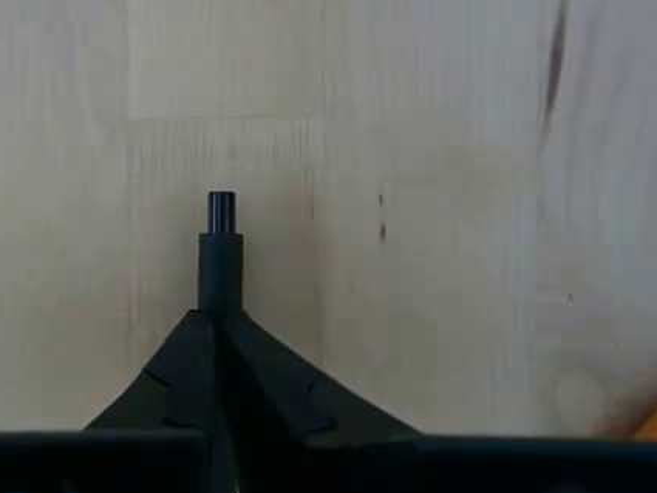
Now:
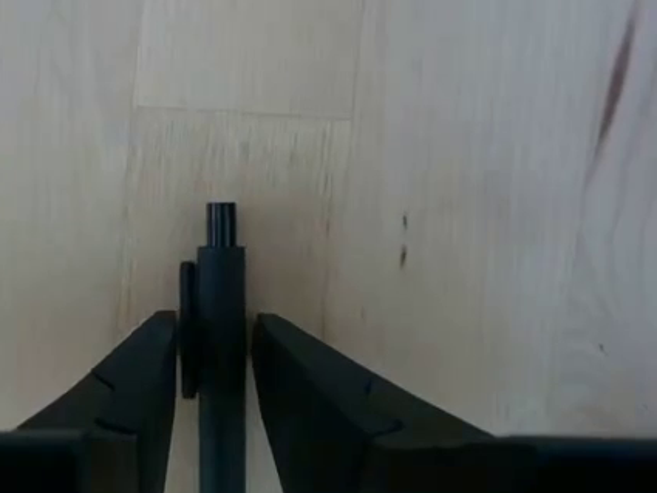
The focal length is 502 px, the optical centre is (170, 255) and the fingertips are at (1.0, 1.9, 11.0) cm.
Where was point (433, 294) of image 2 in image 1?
[412, 262]
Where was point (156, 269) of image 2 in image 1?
[162, 261]
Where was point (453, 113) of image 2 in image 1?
[411, 104]
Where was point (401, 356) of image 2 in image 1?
[388, 322]
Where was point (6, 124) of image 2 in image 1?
[17, 149]
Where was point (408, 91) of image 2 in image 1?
[370, 89]
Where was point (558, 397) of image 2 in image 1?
[533, 344]
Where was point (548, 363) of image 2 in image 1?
[522, 317]
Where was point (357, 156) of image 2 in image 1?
[332, 145]
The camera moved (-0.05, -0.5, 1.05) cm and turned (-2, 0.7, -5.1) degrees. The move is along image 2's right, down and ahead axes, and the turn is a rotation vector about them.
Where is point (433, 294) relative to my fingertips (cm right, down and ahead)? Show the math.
Match in image 1: (412, 262)
Lens distortion: small
Without the rotation = (412, 262) rotated by (2, -0.7, 5.1) degrees = (404, 266)
Shift in x = 404 - 433 = -29 px
Pixels from centre = 404 - 170 = 234 px
Depth = (focal length * move right - pixels from centre * move ahead) / shift = (502 * (-0.05) - 234 * 1.05) / (-29) = (-25.1 - 245.7) / (-29) = -270.8 / (-29) = 9.3 cm
Right of the camera = (x - centre x) * depth / focal length = (433 - 170) * 9.3 / 502 = 4.9 cm
Down from the camera = (y - centre y) * depth / focal length = (294 - 255) * 9.3 / 502 = 0.7 cm
Offset = (right, down, depth) - fingertips = (4.9, 0.7, 9.3) - (1.0, 1.9, 11.0) = (3.9, -1.2, -1.7) cm
Between the fingers? maybe
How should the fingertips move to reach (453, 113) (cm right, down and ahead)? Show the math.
Match in image 1: (411, 104)
Lens distortion: small
Without the rotation = (411, 104) rotated by (2, -0.7, 5.1) degrees = (419, 108)
Shift in x = 419 - 453 = -34 px
Pixels from centre = 419 - 170 = 249 px
Depth = (focal length * move right - pixels from centre * move ahead) / shift = (502 * (-0.05) - 249 * 1.05) / (-34) = (-25.1 - 261.45) / (-34) = -286.55 / (-34) = 8.4 cm
Right of the camera = (x - centre x) * depth / focal length = (453 - 170) * 8.4 / 502 = 4.7 cm
Down from the camera = (y - centre y) * depth / focal length = (113 - 255) * 8.4 / 502 = -2.4 cm
Offset = (right, down, depth) - fingertips = (4.7, -2.4, 8.4) - (1.0, 1.9, 11.0) = (3.7, -4.3, -2.6) cm
Between the fingers? no
